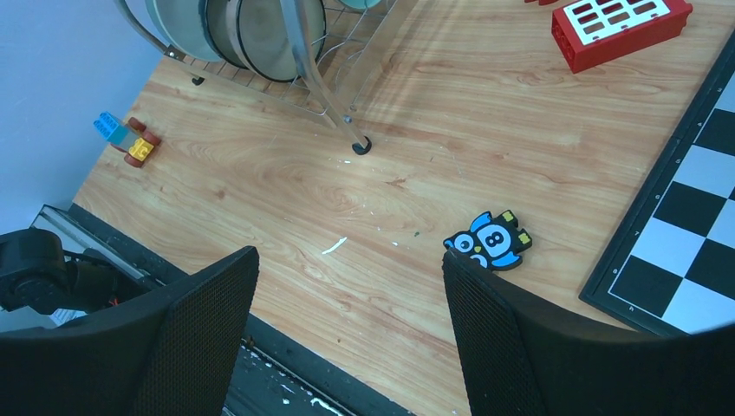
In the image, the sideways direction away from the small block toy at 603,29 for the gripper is left.
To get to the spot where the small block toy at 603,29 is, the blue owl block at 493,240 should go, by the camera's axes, 4 inches right, 8 inches up and 1 inch forward.
